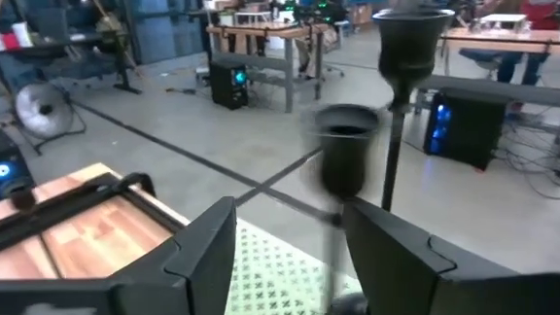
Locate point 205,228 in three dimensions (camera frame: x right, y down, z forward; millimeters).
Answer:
(-19, 18, 78)

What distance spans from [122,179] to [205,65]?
4.730 metres

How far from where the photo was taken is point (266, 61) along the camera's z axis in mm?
3380

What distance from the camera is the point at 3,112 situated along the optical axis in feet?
12.103

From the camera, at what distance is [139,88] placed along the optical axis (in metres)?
4.422

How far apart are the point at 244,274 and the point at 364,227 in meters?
0.240

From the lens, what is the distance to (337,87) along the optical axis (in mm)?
3839

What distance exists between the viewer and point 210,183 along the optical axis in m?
2.241

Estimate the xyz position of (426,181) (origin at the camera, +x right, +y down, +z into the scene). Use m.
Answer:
(0.970, 0.158, 2.137)

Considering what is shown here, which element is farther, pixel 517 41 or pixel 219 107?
pixel 219 107

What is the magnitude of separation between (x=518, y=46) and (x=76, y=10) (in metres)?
4.907

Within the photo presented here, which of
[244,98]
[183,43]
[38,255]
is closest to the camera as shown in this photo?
[38,255]

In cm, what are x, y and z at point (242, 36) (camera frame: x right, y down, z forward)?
(-43.0, -138.0, 360.8)

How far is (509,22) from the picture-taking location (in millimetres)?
2429

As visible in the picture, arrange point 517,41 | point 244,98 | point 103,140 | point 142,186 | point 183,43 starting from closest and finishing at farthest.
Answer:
point 142,186
point 517,41
point 103,140
point 244,98
point 183,43

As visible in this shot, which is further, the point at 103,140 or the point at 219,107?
the point at 219,107

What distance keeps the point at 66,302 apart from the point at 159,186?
7.721ft

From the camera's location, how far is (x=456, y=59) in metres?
3.172

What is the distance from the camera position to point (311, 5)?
11.194 ft

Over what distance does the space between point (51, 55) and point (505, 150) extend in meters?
4.829

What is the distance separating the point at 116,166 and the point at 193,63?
3.528m

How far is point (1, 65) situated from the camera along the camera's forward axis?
343.7 cm

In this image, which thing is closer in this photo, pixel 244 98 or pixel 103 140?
pixel 103 140
